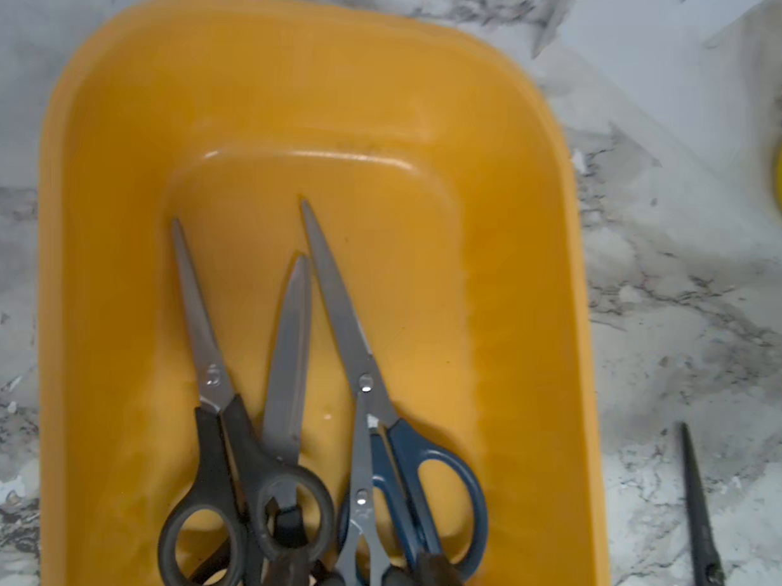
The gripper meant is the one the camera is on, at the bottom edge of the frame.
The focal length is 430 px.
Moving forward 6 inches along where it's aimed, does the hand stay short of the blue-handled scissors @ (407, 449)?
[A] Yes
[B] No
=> [B]
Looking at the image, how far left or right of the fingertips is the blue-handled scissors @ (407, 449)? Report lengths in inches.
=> 0.8 inches right
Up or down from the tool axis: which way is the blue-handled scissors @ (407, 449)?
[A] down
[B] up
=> [A]
